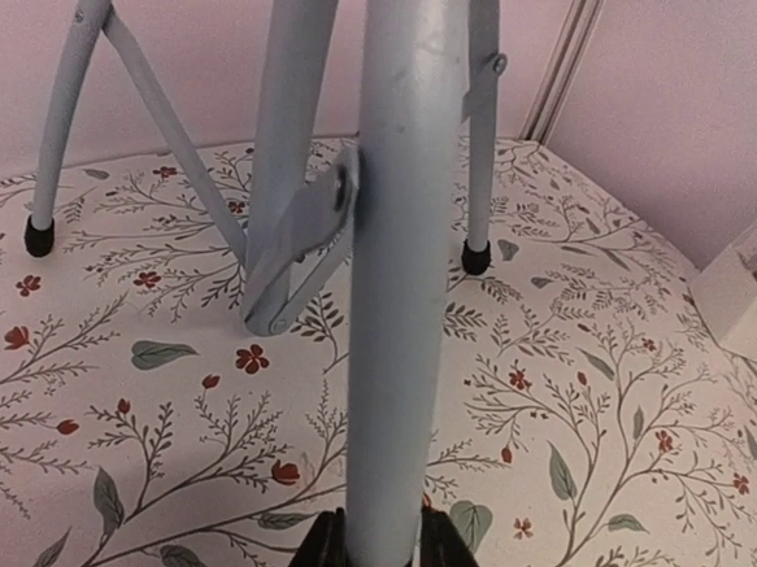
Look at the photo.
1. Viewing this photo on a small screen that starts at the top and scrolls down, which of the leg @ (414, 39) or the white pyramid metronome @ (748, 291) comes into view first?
the leg
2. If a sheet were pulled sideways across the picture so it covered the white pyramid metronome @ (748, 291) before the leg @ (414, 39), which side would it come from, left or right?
right
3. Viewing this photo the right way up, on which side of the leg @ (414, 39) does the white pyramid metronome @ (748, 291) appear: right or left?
right
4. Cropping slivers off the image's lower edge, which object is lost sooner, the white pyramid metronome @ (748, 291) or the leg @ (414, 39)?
the white pyramid metronome
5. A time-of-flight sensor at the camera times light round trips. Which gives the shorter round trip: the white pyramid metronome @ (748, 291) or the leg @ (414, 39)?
the leg
